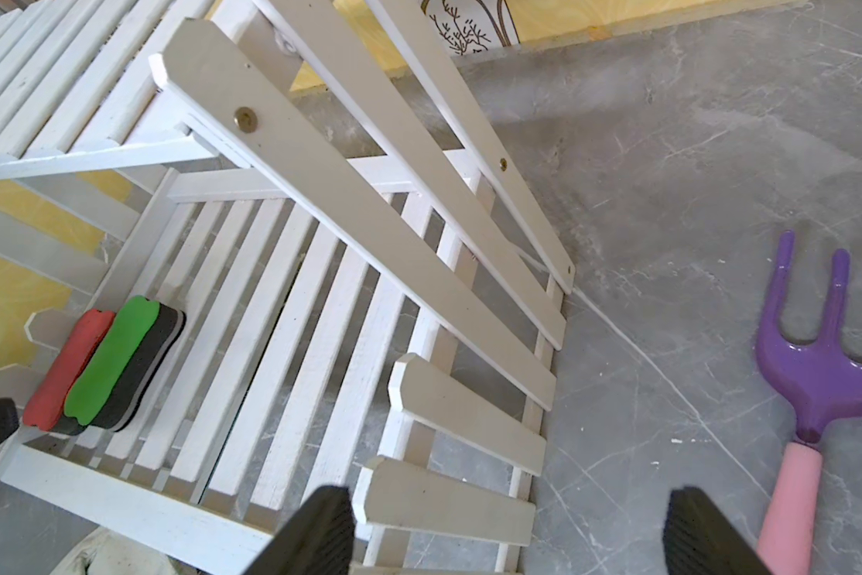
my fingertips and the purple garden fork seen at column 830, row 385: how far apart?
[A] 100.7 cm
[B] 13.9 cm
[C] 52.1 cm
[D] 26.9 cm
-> [D]
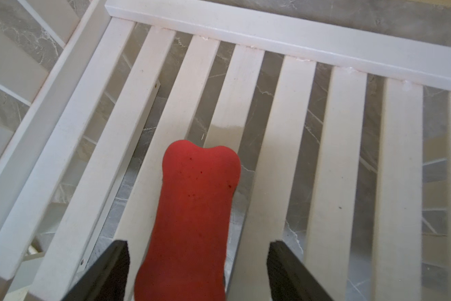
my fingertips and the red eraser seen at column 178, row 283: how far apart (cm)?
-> 1.2 cm
